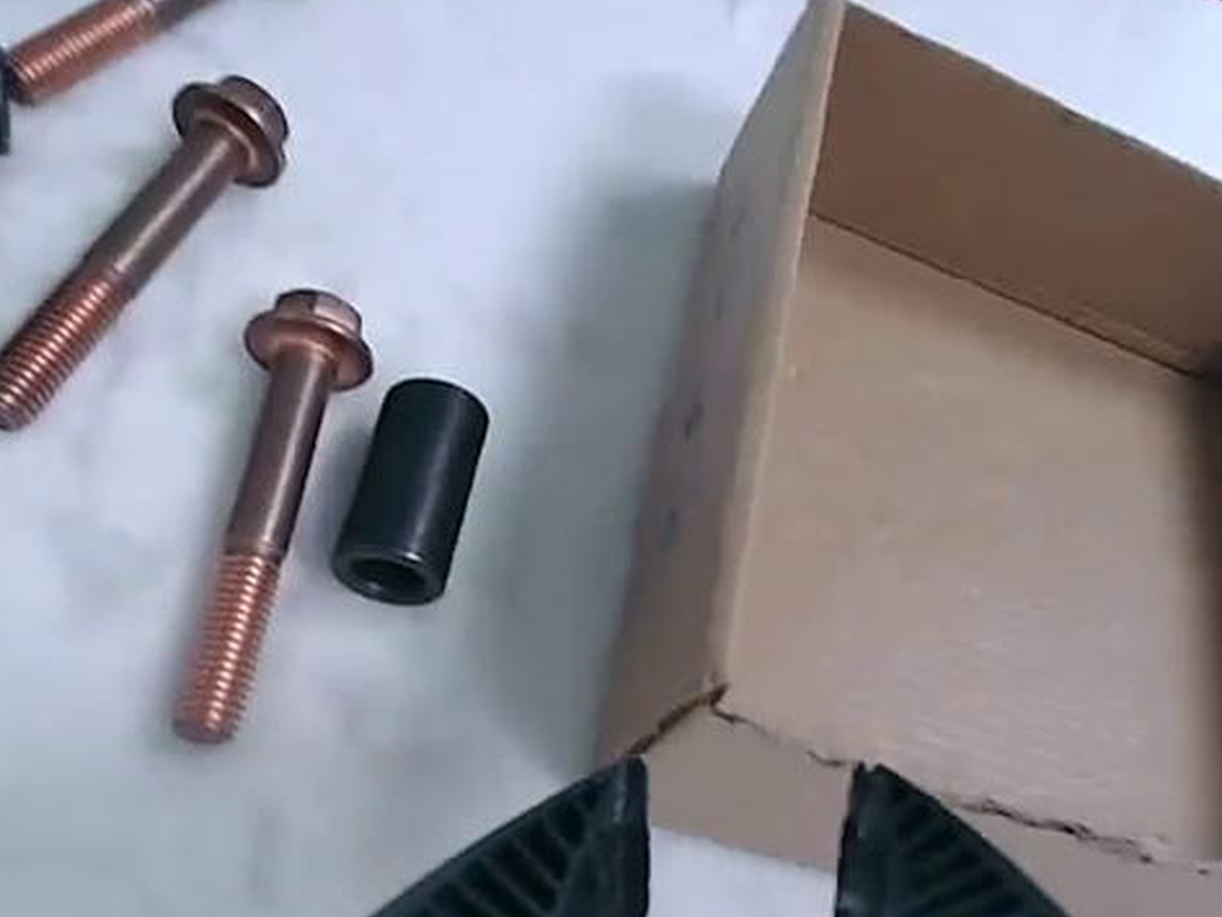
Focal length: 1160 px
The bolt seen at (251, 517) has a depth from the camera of 16.9 centimetres.
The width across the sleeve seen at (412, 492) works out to 1.6 centimetres.
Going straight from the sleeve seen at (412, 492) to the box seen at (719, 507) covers 4.8 centimetres.
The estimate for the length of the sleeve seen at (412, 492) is 3.6 centimetres.
